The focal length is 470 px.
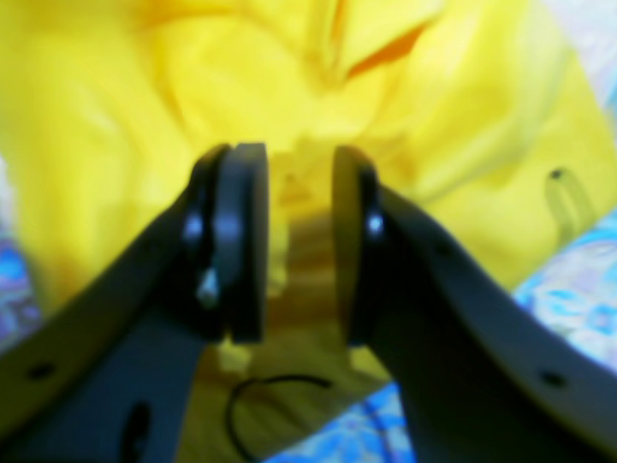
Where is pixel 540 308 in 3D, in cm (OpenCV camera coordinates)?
(10.5, 3.5, 22.0)

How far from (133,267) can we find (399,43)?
100 millimetres

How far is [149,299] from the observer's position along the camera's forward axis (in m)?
0.07

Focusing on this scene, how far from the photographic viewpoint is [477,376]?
6.3 centimetres

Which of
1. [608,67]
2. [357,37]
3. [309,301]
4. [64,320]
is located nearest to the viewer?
[64,320]

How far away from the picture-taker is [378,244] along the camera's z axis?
0.09m

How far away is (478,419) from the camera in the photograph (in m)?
0.06

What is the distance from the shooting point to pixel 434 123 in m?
0.14

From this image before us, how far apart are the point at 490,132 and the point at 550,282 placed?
0.370 ft

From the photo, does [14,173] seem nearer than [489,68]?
No

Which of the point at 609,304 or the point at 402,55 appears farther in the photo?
the point at 609,304

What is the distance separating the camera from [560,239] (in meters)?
0.17

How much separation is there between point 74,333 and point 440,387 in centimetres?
5.5

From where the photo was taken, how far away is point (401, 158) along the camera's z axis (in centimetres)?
13.9

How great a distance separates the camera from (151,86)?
0.547 feet

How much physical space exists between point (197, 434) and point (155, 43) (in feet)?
0.47

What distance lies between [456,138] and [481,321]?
0.09 meters

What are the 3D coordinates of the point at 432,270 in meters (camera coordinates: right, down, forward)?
(0.020, 0.006, 0.077)

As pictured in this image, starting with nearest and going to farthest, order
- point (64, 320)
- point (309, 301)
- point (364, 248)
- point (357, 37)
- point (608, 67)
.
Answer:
point (64, 320), point (364, 248), point (357, 37), point (309, 301), point (608, 67)

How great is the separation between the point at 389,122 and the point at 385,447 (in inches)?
5.89

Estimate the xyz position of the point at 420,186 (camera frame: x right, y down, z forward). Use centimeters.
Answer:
(3.3, -1.3, 13.8)

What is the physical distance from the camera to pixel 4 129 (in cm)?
17.1
